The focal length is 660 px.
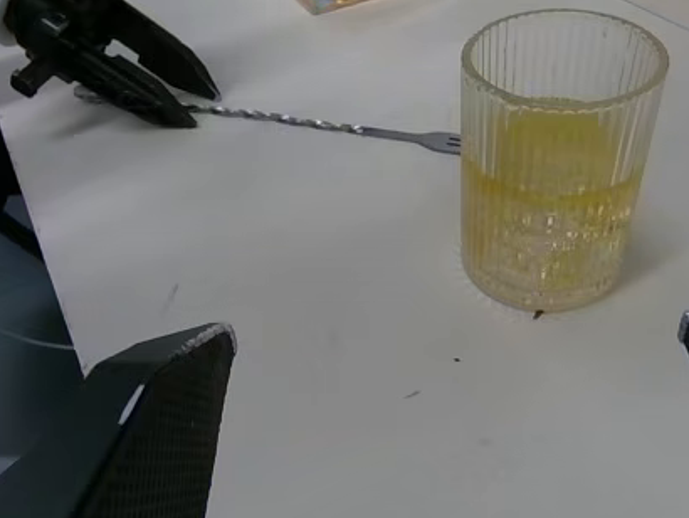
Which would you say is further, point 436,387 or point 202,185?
point 202,185

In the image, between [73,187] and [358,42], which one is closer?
[73,187]

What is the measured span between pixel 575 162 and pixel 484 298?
6.8 centimetres

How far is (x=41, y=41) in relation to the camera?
1.234ft

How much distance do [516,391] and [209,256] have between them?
0.15 m

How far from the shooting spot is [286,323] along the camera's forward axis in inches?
10.32

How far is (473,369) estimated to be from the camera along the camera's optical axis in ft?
0.78

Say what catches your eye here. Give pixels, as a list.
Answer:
- glass (560, 160)

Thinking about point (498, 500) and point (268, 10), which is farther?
point (268, 10)

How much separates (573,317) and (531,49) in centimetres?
10.3

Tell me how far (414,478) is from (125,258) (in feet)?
0.56

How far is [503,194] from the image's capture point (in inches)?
9.21

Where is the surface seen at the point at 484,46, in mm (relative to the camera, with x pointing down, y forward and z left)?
(-77, 239, -51)

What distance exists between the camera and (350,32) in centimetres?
44.7

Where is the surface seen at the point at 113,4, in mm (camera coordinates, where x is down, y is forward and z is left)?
(-146, 395, 132)

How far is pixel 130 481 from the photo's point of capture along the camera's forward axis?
66 millimetres

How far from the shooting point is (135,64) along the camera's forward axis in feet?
1.42

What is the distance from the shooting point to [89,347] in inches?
10.64
